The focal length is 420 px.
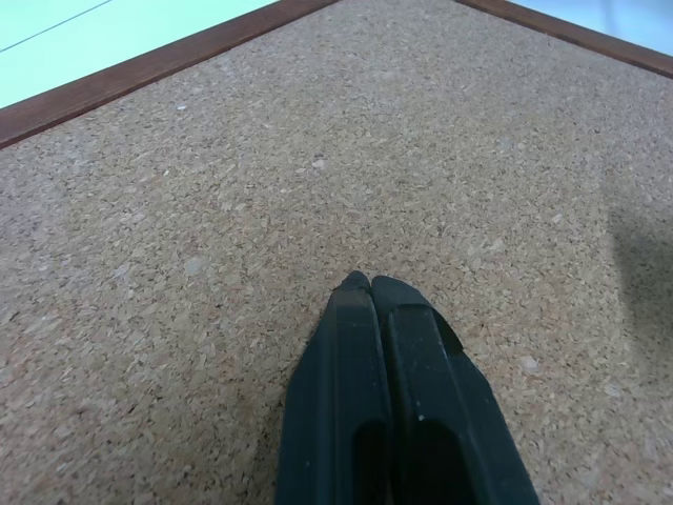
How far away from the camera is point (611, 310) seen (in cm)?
11.0

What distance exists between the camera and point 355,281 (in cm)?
10.7

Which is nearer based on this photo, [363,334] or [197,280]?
[363,334]

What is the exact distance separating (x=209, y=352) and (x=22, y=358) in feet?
0.135

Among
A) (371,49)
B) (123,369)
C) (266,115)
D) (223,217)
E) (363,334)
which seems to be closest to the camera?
(363,334)

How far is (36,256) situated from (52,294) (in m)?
0.014

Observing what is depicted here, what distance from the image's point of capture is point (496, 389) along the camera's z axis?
95mm

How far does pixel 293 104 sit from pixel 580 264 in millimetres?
113

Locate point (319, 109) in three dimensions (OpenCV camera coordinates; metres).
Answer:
(-0.007, -0.055, 0.157)

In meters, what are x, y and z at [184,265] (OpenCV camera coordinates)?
(-0.041, 0.003, 0.110)

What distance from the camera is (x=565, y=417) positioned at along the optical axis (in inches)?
3.63

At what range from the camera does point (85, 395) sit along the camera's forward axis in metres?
0.088

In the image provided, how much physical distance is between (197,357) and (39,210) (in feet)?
0.224

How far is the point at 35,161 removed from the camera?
13.0 cm

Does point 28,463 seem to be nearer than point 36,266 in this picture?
Yes

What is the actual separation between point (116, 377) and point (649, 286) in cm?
14.0

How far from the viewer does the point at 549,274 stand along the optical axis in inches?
4.58

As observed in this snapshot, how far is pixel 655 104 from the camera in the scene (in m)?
0.176

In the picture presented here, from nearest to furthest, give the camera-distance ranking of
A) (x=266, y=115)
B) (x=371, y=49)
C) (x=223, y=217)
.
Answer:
(x=223, y=217)
(x=266, y=115)
(x=371, y=49)

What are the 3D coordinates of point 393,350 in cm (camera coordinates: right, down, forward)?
(0.9, 1.5, 6.7)

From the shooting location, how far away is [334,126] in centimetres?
15.1

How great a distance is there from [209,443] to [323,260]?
52 millimetres

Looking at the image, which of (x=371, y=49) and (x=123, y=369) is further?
(x=371, y=49)
